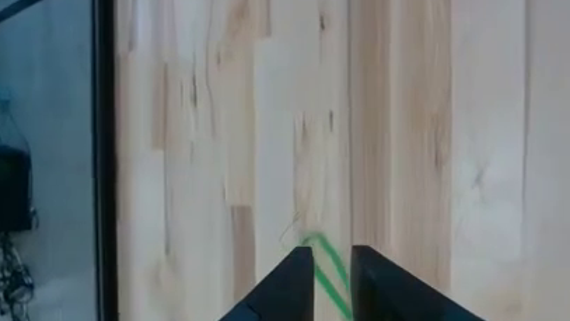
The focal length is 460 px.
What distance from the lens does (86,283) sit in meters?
2.24

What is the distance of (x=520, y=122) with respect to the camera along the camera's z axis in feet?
0.89

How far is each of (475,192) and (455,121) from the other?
4.8cm

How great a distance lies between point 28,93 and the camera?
8.625 ft

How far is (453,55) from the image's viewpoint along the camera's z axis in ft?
0.98

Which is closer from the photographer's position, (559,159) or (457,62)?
(559,159)

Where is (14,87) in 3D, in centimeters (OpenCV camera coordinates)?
(-161.3, -43.2, 275.0)

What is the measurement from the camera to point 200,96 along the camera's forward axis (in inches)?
17.93

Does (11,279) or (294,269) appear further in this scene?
(11,279)

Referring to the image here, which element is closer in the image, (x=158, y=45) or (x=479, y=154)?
(x=479, y=154)

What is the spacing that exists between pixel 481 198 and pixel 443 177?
0.091 feet

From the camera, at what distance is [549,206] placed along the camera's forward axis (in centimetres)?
26.1

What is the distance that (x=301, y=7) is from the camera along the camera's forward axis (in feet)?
1.24

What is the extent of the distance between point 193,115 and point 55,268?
2379mm

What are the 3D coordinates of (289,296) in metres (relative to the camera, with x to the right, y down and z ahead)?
(0.001, 0.023, 0.076)

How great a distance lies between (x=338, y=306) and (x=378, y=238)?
0.217 feet

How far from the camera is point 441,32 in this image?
30.5cm

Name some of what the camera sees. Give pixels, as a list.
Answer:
- green rubber band [322,264]
